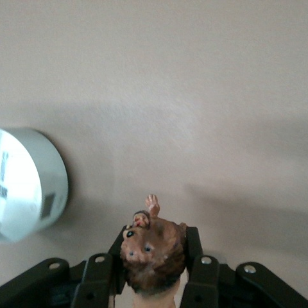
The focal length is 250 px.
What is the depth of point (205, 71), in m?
0.21
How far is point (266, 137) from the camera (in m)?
0.20
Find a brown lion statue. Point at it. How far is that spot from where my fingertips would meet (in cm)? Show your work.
Where the fingertips would meet: pixel (159, 250), depth ≈ 16.4 cm
Brown lion statue: pixel (155, 246), depth ≈ 11.1 cm
Forward = object depth - fingertip depth = 11.1 - 16.4 = -5.3 cm
Right of the fingertips ≈ 0.1 cm
Down from the fingertips ≈ -2.2 cm
Total distance = √(forward² + right² + down²) = √((-5.3)² + 0.1² + (-2.2)²) = 5.7 cm
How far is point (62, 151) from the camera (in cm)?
25.9
